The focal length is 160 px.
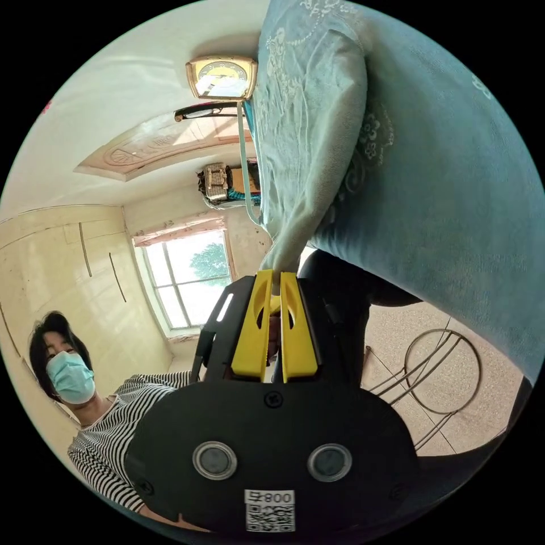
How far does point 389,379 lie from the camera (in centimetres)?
69.9

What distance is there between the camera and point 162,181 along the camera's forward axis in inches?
82.44

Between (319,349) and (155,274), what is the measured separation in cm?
440.7

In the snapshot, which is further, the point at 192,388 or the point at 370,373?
the point at 370,373

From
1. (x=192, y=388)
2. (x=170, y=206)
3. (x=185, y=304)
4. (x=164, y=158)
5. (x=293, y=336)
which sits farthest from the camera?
(x=185, y=304)

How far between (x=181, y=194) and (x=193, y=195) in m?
0.27

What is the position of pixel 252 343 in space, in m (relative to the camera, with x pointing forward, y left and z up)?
(0.070, 0.009, -0.030)

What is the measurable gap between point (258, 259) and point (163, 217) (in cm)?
227.2

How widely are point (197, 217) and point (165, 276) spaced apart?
171.6 centimetres

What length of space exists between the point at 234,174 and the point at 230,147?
51.2cm

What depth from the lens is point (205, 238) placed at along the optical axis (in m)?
3.22

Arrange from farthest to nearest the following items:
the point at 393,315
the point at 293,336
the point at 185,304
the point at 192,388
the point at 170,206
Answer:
the point at 185,304
the point at 170,206
the point at 393,315
the point at 293,336
the point at 192,388

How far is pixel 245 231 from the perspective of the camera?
10.620 ft

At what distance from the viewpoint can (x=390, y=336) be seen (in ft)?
2.42

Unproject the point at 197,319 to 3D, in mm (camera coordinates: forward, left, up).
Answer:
(3993, 2010, -1151)

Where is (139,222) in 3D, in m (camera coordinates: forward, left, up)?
(2.722, 2.933, 1.236)

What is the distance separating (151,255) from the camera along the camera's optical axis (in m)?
3.19

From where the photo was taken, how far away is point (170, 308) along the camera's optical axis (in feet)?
12.30

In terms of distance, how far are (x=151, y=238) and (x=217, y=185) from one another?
205.3 centimetres

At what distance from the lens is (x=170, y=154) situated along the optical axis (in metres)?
1.51

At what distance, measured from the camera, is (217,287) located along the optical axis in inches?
147.74

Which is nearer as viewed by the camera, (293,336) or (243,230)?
(293,336)
